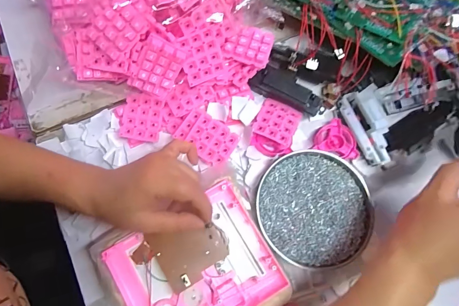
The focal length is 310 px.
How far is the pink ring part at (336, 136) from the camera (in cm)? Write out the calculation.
Opposite edges: (312, 141), (356, 141)
Actual size ≈ 5.6 cm
Size in the image = 356 - 312 = 44 px
Depth = focal length × actual size / size in the image = 310 × 5.6 / 44 = 39.5 cm
